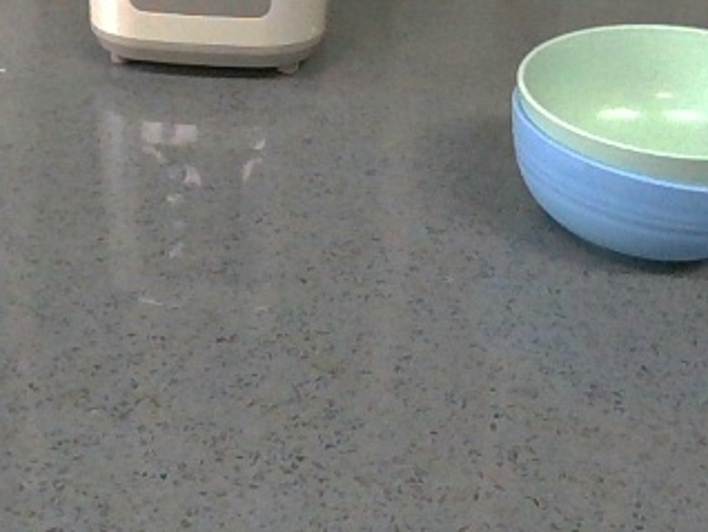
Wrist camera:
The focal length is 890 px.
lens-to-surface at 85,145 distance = 47 centimetres.
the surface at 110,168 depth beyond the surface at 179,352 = 11 centimetres.
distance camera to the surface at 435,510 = 28 centimetres.
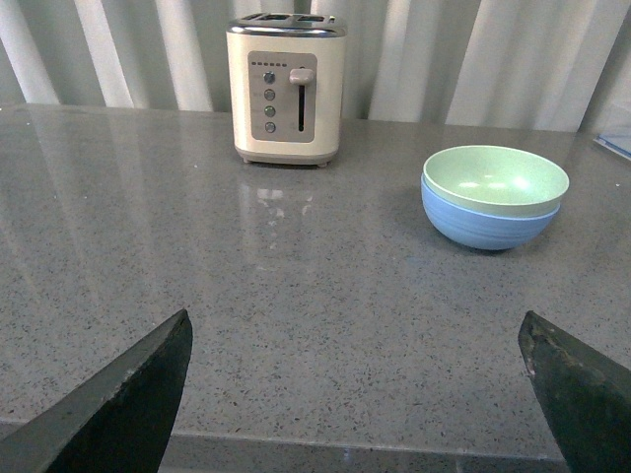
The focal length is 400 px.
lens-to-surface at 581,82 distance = 73 centimetres.
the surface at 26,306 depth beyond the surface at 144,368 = 23 centimetres.
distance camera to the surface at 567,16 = 69 centimetres.
